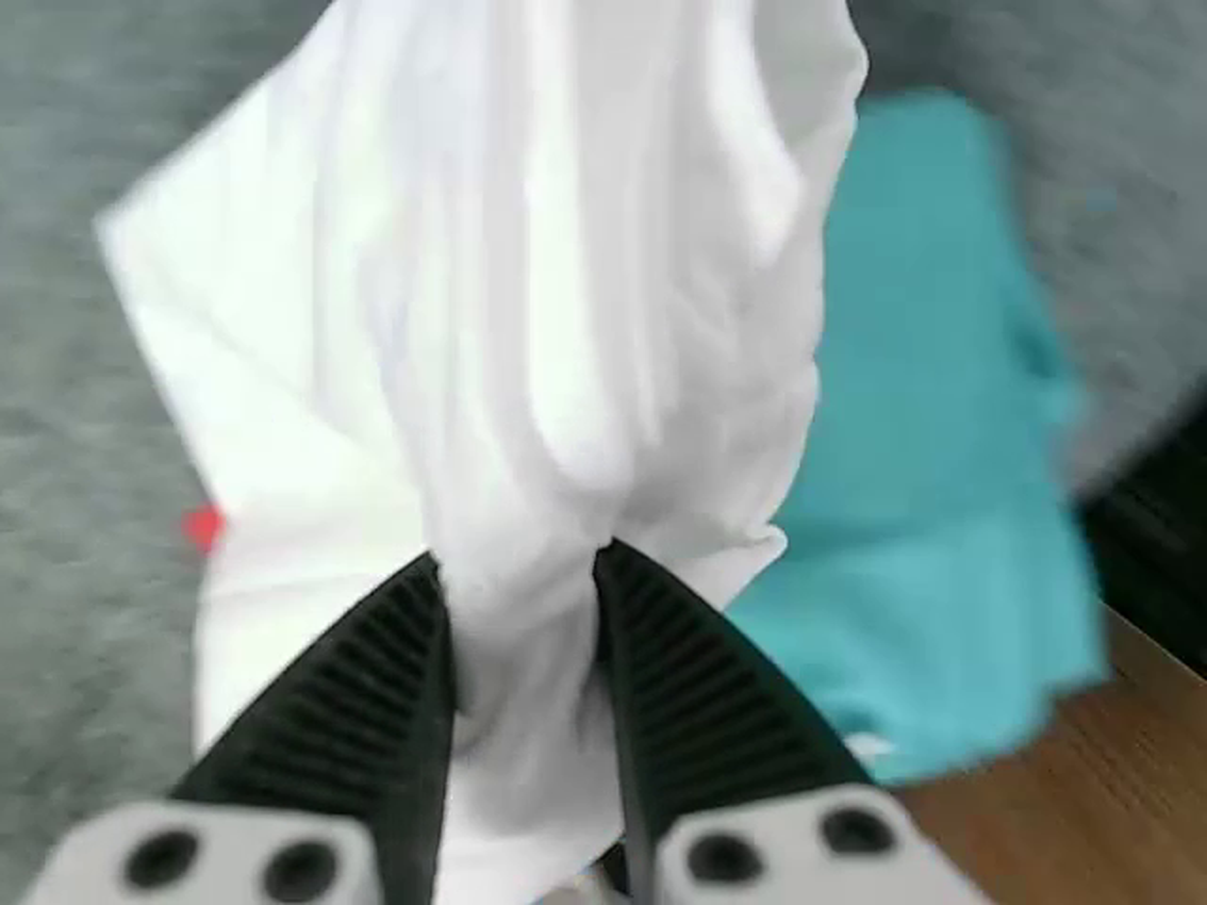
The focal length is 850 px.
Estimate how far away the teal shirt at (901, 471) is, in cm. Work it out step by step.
Actual size ≈ 13.9 cm
Edge pixels: (867, 105), (931, 777)
Size in the image = √((931 - 867)² + (777 - 105)²) = 675 px
Depth = focal length × actual size / size in the image = 850 × 13.9 / 675 = 17.5 cm
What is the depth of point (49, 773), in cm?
28.8
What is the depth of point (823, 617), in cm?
17.7
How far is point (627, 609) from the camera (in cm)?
11.3
